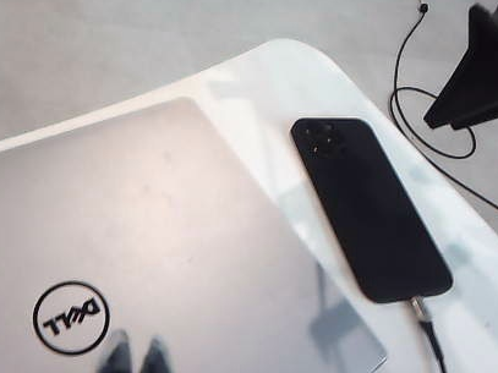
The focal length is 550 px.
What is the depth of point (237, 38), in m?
1.70
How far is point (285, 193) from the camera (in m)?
0.43
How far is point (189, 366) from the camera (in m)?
0.30
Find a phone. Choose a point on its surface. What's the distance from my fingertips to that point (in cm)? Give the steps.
Where the fingertips would meet: at (137, 363), depth ≈ 9.5 cm
Phone: at (397, 264), depth ≈ 40.5 cm
Ahead = object depth − fingertip depth = 40.5 − 9.5 = 31.0 cm
Right of the fingertips ≈ 15.9 cm
Down from the fingertips ≈ 5.2 cm
Total distance = √(ahead² + right² + down²) = √(31.0² + 15.9² + 5.2²) = 35.2 cm
